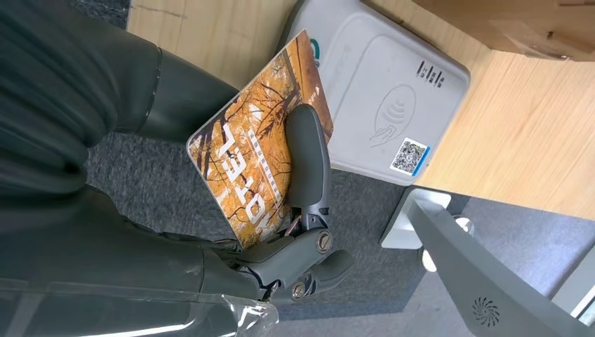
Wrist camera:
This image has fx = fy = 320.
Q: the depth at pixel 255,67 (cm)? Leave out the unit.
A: 18.0
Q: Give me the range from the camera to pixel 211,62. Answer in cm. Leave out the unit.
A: 16.9
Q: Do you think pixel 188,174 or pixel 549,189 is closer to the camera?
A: pixel 549,189
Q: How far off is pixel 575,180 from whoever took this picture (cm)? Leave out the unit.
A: 40.1
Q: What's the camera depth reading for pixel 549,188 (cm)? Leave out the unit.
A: 38.7
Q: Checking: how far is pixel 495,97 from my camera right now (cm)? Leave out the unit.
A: 27.9
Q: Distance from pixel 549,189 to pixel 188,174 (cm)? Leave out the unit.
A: 96.3
